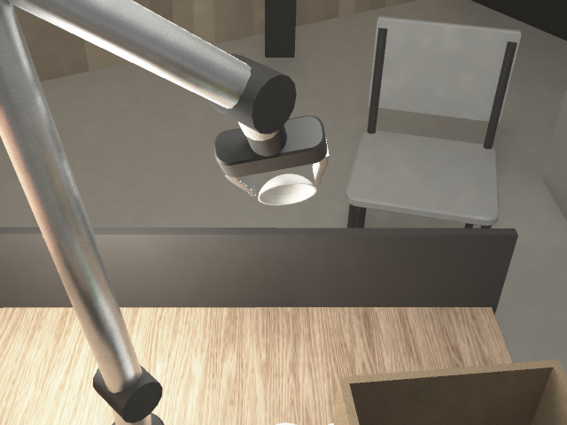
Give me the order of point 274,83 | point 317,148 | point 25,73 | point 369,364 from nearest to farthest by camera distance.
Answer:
point 25,73 → point 274,83 → point 317,148 → point 369,364

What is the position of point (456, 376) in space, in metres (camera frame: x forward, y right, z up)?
(0.887, 0.227, -0.216)

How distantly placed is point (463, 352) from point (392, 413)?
337mm

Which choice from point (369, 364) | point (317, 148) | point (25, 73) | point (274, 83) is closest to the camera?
point (25, 73)

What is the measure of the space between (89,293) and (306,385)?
487mm

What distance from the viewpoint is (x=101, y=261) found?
2.578 feet

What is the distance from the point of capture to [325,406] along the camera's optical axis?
1.108 metres

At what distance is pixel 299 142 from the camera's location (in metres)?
0.854

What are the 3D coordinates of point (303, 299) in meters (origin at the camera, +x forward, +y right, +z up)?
(1.279, 0.038, -0.165)

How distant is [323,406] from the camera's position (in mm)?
1108

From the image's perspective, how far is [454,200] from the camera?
195.4 cm

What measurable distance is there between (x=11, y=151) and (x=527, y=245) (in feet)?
7.286

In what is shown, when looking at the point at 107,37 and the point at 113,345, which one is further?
the point at 113,345

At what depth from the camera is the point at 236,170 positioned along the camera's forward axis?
87.7 cm

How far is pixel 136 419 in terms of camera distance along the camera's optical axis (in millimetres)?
941

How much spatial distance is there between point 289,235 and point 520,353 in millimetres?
1233

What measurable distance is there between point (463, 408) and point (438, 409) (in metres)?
0.036

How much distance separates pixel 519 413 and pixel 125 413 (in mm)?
549

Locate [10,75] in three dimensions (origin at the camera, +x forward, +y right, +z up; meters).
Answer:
(0.595, -0.241, 0.120)

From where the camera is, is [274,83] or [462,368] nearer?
[274,83]

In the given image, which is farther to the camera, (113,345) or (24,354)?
(24,354)

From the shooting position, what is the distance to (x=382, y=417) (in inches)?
36.28

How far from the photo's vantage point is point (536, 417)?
3.133 feet
